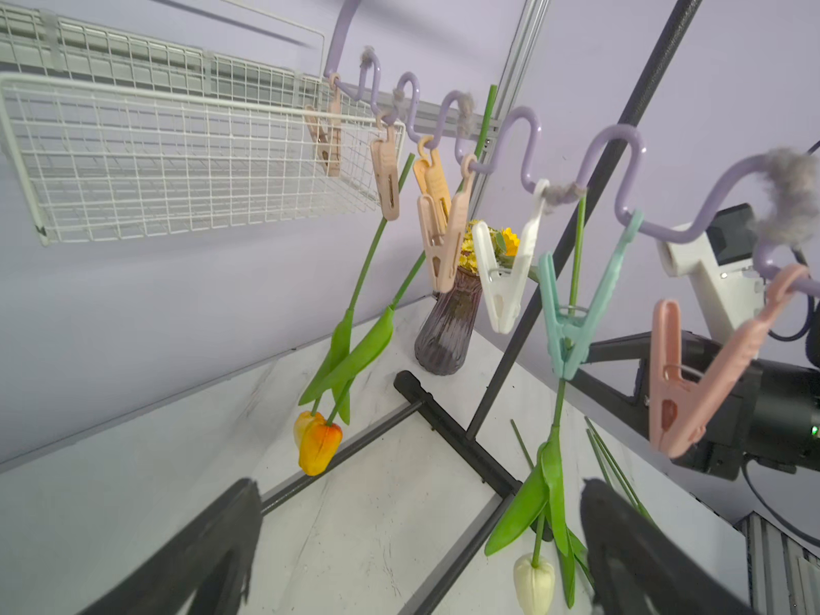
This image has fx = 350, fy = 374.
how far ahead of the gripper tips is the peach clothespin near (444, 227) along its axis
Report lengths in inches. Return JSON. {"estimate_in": 5.7}
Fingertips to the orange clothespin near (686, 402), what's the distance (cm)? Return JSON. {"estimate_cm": 12.2}
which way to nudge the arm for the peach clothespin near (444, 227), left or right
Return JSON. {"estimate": "right"}
